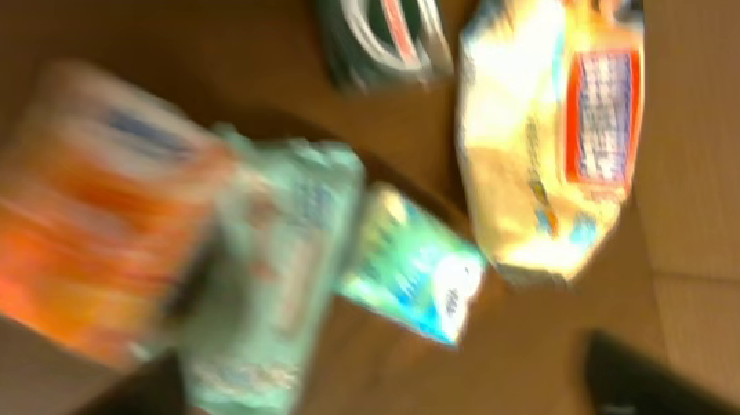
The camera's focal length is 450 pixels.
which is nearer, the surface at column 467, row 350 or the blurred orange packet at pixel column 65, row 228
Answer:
the blurred orange packet at pixel column 65, row 228
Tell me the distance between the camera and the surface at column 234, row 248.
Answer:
17 centimetres
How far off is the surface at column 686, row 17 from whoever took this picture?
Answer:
33 centimetres
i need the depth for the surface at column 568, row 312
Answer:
33 centimetres
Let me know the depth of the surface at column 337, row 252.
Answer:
20 centimetres
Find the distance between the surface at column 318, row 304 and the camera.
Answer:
19 centimetres
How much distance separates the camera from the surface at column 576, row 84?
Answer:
25 centimetres
